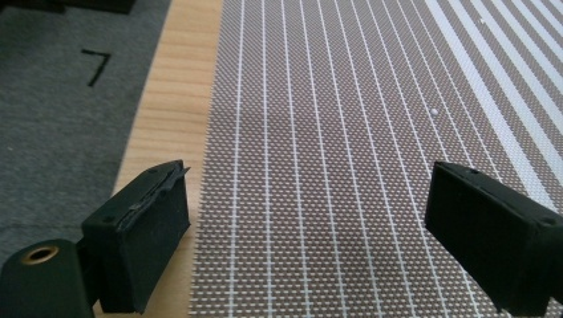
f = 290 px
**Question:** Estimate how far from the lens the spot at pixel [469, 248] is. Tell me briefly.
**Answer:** 7.7cm.

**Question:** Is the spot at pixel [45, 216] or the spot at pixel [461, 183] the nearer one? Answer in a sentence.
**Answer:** The spot at pixel [461, 183] is the nearer one.

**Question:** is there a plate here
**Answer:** no

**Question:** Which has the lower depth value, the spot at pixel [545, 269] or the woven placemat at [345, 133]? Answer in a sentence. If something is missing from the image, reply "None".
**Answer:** That's the spot at pixel [545, 269].

